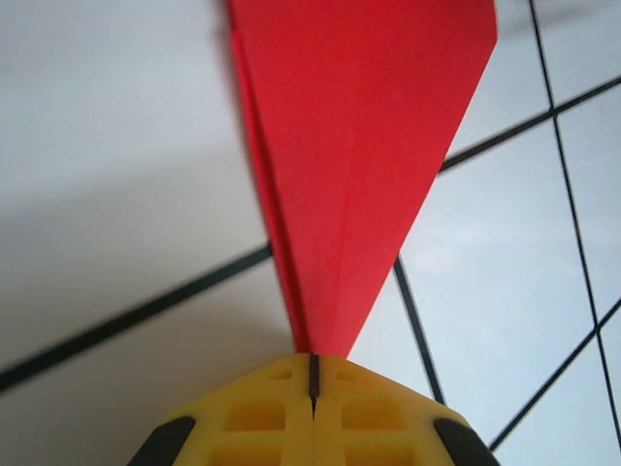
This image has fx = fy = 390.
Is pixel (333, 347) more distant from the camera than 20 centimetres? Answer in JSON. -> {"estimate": false}
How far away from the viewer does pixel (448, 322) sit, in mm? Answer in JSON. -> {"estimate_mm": 123}
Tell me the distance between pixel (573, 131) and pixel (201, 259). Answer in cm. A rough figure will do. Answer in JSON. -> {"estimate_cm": 17}
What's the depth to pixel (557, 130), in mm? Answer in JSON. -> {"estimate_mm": 155}
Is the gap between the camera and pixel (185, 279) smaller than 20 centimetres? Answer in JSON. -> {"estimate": true}
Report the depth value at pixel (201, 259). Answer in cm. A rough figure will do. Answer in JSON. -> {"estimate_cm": 8}
